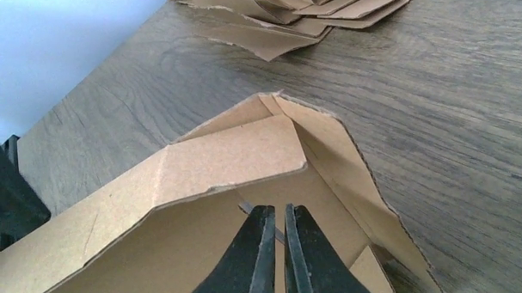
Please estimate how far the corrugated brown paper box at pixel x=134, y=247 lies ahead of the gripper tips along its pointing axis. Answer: Roughly 10mm.
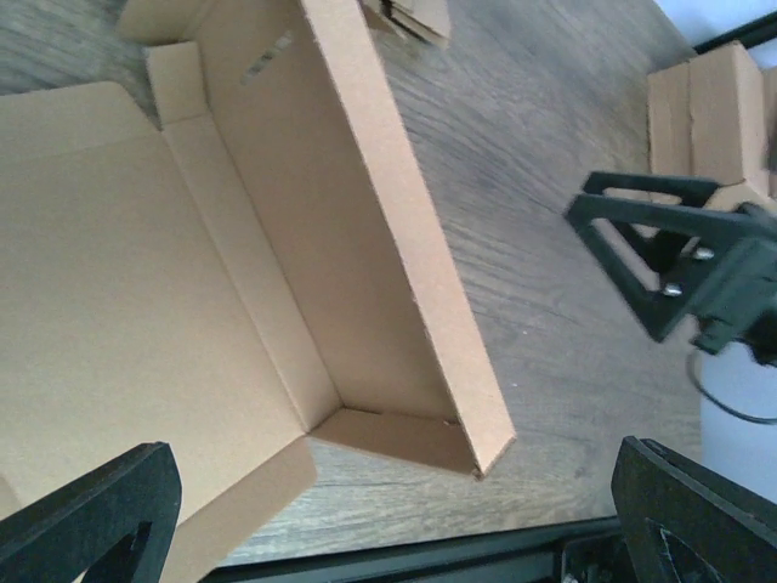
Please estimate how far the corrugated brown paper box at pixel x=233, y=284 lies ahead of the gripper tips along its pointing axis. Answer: Roughly 179mm.
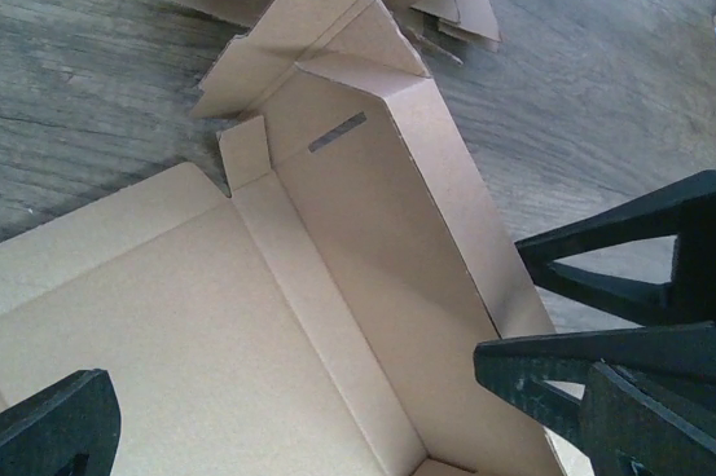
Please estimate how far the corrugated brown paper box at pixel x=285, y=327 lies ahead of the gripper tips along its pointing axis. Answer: Roughly 154mm.
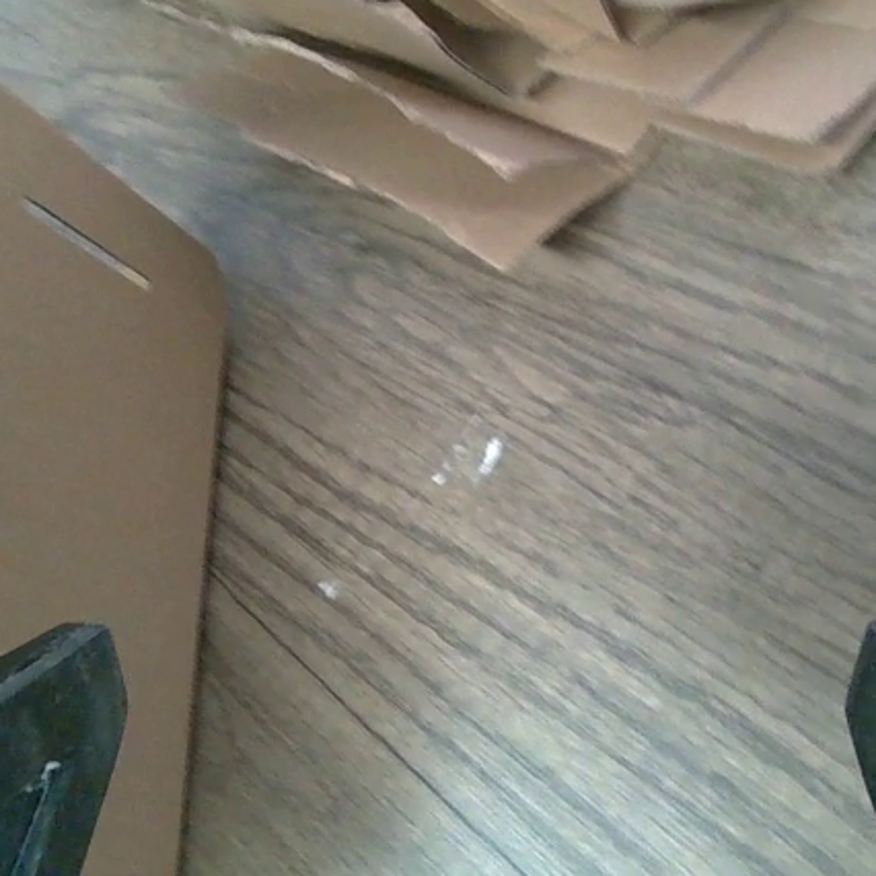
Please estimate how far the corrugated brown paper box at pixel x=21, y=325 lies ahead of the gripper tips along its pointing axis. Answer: Roughly 115mm.
